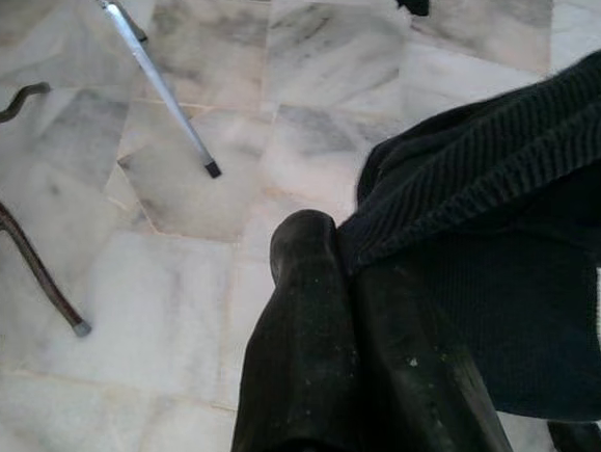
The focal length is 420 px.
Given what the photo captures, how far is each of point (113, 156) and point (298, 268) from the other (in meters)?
0.963

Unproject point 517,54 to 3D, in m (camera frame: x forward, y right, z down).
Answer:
(0.916, 0.486, -0.383)

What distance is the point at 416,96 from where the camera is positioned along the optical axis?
900mm

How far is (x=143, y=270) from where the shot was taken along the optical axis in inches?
32.54

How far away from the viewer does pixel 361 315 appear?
0.063 metres

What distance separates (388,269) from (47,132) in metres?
1.105

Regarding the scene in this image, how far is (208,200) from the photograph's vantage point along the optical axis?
86.4 cm

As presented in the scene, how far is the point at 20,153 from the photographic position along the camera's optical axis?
0.955m

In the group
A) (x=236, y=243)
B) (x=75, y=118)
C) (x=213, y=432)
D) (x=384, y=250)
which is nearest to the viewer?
(x=384, y=250)

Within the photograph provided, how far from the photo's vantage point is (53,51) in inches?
42.18

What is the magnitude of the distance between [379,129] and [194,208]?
41.9 cm

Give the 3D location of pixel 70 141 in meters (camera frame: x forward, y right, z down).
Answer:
(0.951, -0.522, -0.191)

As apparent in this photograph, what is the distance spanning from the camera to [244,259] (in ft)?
2.666

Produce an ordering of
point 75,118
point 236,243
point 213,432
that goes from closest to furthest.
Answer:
point 213,432, point 236,243, point 75,118

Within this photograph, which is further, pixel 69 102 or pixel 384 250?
pixel 69 102

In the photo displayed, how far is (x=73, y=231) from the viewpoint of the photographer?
0.871m

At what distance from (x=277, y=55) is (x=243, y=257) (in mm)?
496

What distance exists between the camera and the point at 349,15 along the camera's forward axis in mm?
1006

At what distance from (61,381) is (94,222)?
307mm

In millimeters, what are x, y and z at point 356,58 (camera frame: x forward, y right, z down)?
(954, 129, -385)

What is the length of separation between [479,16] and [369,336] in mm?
1117

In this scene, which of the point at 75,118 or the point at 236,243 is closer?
the point at 236,243

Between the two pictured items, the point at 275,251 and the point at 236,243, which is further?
the point at 236,243
